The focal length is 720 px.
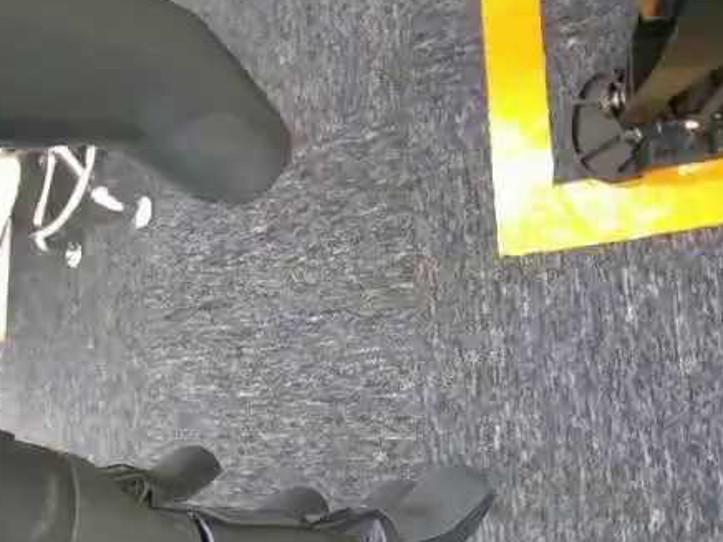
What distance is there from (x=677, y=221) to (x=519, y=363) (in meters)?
0.176

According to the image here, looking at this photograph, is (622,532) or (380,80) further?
(380,80)

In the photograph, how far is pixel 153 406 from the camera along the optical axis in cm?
97.4

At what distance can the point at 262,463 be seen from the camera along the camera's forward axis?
836 millimetres

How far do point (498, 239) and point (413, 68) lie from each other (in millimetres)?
211

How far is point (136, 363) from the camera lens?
100.9cm

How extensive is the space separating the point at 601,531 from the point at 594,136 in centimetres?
32.9

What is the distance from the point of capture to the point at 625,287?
2.011 ft

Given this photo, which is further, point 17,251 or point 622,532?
point 17,251

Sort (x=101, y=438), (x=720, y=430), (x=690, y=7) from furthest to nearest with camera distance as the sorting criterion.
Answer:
(x=101, y=438) → (x=720, y=430) → (x=690, y=7)

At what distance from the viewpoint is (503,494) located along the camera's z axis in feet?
2.145

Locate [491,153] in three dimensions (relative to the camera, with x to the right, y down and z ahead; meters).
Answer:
(0.121, -0.111, 0.703)

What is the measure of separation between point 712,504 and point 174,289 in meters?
0.684

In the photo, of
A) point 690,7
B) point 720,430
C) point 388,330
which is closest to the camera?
point 690,7

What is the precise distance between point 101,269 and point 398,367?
56.7 cm

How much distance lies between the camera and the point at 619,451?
1.969 ft

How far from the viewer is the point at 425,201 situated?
0.741 meters

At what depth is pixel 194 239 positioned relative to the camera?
0.953 meters

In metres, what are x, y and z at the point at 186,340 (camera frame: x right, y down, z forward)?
(-0.236, 0.094, 0.945)

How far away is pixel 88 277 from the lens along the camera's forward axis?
110.5 cm

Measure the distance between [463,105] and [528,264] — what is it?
0.176 m

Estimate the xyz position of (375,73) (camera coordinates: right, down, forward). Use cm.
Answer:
(1.3, -21.3, 79.7)

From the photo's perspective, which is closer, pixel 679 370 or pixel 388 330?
pixel 679 370
